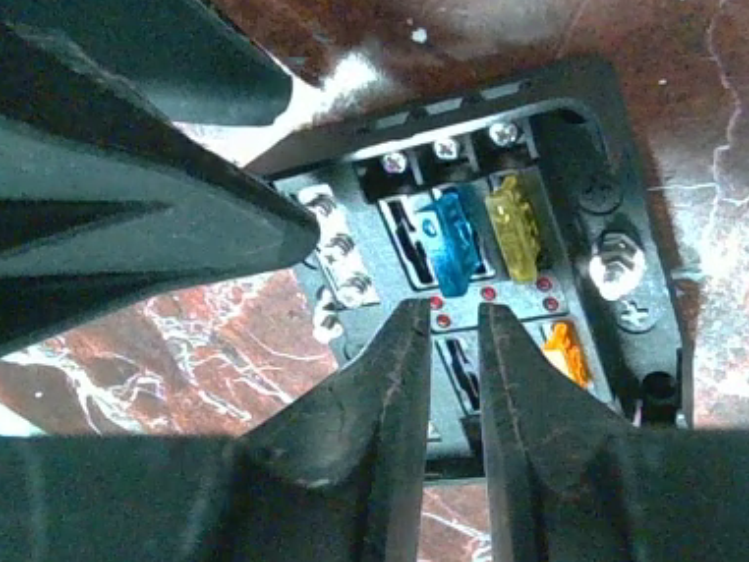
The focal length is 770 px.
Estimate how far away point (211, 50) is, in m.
0.152
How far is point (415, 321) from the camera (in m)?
0.127
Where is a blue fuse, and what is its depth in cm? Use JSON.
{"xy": [447, 234], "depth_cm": 15.4}
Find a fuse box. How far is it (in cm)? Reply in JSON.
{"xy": [500, 193], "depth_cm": 14.8}
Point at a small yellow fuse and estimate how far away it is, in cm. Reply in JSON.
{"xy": [565, 346], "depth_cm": 16.0}
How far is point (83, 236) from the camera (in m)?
0.120
